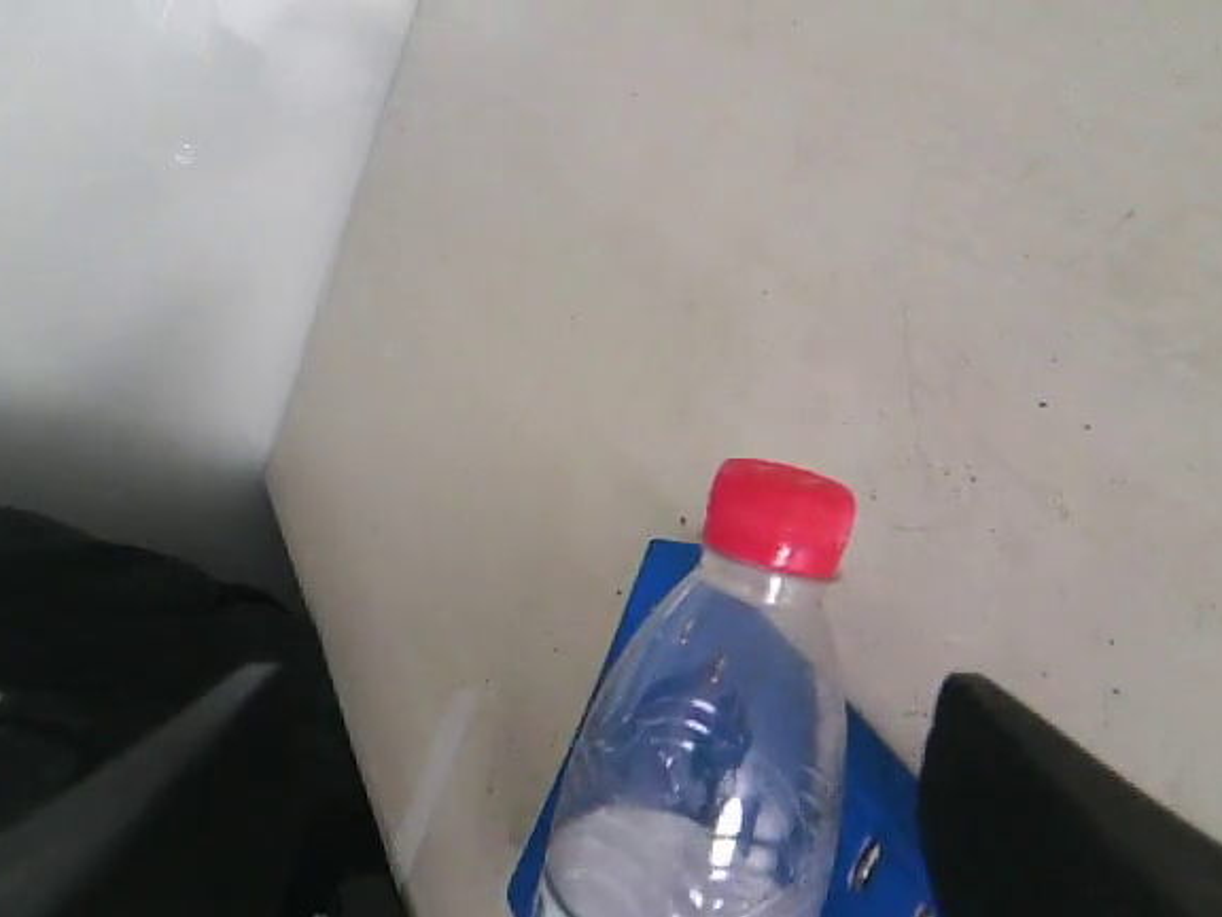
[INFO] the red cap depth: 22.2 centimeters.
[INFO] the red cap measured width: 3.2 centimeters.
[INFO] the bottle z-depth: 21.3 centimeters.
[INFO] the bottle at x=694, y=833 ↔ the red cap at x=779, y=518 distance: 6.7 centimeters.
